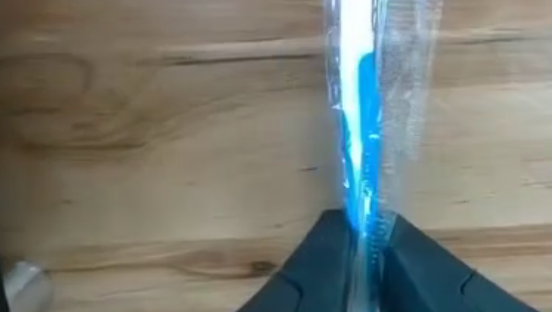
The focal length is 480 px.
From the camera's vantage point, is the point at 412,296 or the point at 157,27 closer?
the point at 412,296

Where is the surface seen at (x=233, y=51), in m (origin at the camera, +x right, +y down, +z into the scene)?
(-0.008, -0.019, 0.089)

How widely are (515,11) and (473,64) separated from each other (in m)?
0.012

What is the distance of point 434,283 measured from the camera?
0.067m

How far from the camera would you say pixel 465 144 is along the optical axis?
0.292 ft

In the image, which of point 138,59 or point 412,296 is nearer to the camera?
point 412,296

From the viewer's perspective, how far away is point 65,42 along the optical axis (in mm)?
93

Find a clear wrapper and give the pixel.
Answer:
[369,73]

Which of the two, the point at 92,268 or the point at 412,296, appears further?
the point at 92,268

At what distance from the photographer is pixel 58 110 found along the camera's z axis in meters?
0.097

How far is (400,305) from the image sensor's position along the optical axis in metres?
0.072

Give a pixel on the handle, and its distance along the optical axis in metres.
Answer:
(362, 213), 0.089 metres

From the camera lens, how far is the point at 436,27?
8.5 cm

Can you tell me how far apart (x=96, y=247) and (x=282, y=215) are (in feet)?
0.131

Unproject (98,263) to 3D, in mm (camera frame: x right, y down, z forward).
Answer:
(-37, 23, 104)

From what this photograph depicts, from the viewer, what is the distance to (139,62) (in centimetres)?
9.2

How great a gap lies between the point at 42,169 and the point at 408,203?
0.074m

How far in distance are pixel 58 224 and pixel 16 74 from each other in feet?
0.102

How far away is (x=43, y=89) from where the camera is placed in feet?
0.315
